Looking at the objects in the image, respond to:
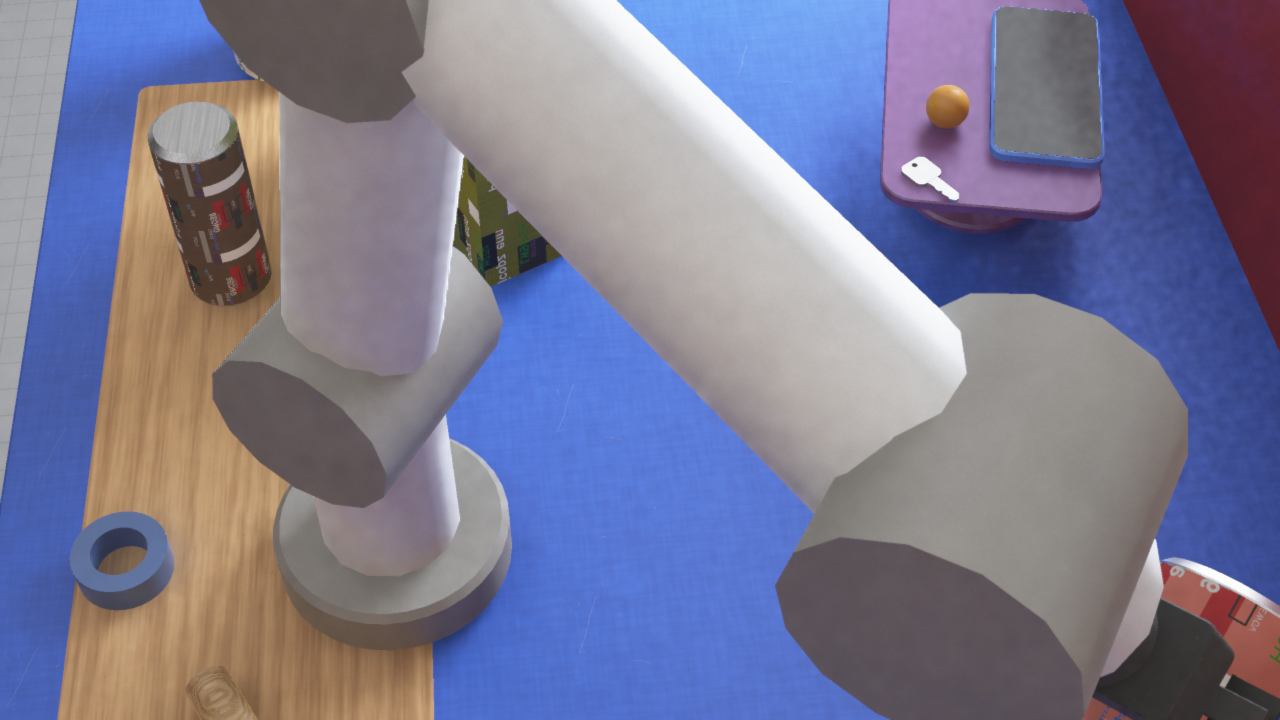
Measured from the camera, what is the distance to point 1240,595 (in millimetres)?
731

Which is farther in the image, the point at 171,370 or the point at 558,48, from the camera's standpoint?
the point at 171,370

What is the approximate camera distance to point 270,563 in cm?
100.5

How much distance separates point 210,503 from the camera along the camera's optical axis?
3.384 feet

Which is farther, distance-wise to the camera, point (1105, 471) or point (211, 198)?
point (211, 198)

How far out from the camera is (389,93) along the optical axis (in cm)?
62.7

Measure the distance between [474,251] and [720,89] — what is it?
0.247 meters

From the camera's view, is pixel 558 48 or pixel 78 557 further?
pixel 78 557

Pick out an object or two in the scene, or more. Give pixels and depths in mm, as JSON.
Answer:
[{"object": "phone", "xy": [1046, 88], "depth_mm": 1124}]

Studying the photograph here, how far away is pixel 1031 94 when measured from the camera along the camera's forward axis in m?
1.120

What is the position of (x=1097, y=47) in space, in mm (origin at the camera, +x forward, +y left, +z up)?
(1149, -299, 204)

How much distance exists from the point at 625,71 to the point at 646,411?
1.665ft

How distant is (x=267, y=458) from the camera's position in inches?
34.53

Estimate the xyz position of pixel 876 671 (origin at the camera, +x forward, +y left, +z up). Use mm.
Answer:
(560, -75, -99)

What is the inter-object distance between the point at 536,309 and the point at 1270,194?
18.40 inches

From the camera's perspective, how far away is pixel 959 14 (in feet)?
3.884

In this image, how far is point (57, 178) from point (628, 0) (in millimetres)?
435

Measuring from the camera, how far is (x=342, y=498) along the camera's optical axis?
0.869 metres
